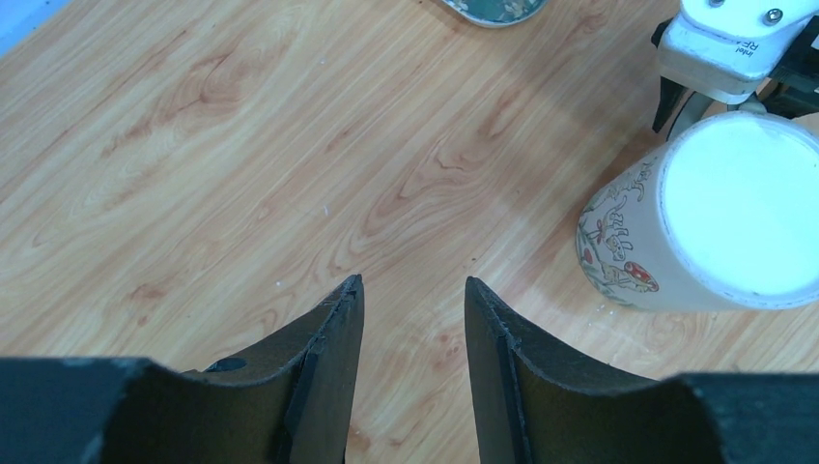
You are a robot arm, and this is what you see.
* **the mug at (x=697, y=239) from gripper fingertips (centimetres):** 14.6
